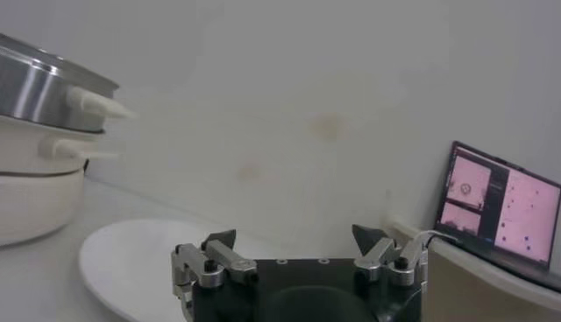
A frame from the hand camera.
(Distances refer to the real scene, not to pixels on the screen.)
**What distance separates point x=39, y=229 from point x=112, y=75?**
~45.5 cm.

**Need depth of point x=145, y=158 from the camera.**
~69.0 cm.

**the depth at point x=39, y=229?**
~35.5 cm.

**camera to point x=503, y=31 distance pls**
~78.1 cm.

